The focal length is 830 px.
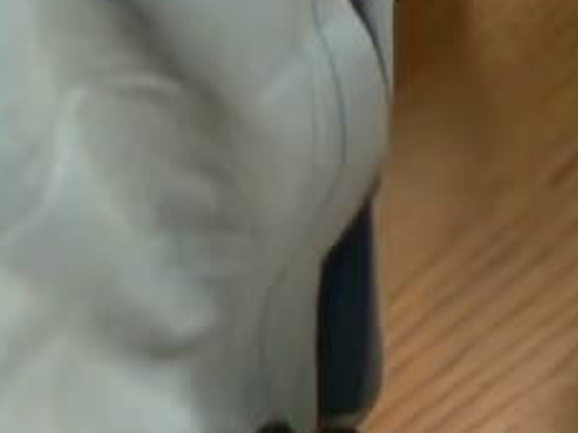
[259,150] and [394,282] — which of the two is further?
[394,282]

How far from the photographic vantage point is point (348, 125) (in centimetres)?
30.8

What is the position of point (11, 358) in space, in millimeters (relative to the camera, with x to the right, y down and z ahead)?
(-120, 61, 361)

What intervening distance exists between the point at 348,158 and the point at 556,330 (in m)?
0.111

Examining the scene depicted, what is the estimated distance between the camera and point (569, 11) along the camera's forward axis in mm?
294

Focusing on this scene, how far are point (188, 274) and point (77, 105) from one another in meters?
0.079

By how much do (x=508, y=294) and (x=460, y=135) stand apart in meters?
0.068

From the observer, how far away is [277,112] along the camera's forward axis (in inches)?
12.30

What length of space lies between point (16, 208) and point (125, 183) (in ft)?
0.174

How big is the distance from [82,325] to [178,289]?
48mm

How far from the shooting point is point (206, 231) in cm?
32.3

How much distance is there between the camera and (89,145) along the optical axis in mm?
320

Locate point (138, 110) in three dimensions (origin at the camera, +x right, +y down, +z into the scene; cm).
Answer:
(-5.8, -4.1, 31.5)

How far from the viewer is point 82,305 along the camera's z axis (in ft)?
1.128

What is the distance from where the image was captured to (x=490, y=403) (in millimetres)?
347

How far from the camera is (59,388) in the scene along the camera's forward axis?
359 millimetres

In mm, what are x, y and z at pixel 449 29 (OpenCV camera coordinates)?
(60, -70, 304)

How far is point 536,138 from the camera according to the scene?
310 millimetres

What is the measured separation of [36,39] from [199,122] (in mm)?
70
